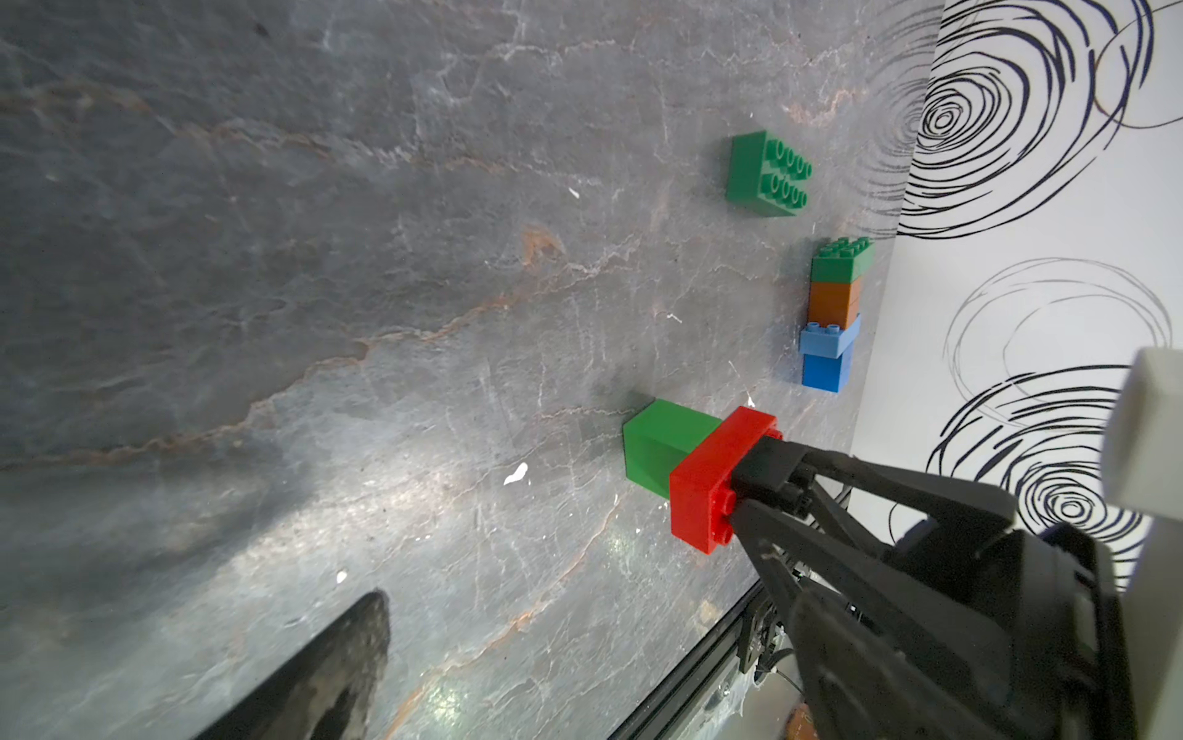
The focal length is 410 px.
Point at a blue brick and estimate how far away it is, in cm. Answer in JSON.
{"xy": [823, 340], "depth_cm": 36.0}
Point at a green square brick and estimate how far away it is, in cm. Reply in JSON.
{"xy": [844, 258], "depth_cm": 34.1}
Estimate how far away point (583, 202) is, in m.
0.162
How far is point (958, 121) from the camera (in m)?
0.568
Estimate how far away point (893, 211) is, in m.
0.541
